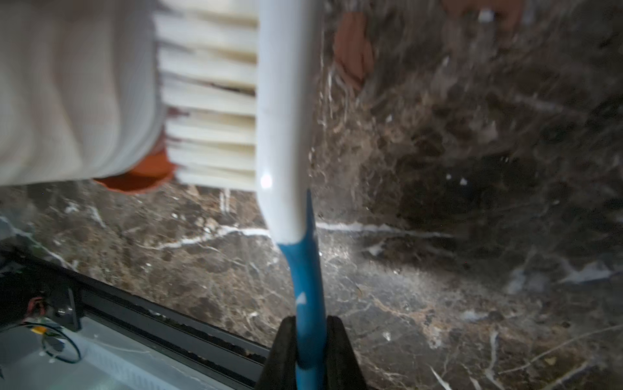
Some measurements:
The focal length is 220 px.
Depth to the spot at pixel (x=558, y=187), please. roughly 4.3 in
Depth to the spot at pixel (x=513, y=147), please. roughly 4.5 in
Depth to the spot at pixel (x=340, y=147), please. roughly 5.7 in
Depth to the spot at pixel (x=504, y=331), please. roughly 5.1 in
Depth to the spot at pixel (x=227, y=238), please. roughly 7.5 in
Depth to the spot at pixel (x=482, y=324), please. roughly 5.2 in
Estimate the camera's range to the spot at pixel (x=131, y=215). roughly 9.0 in
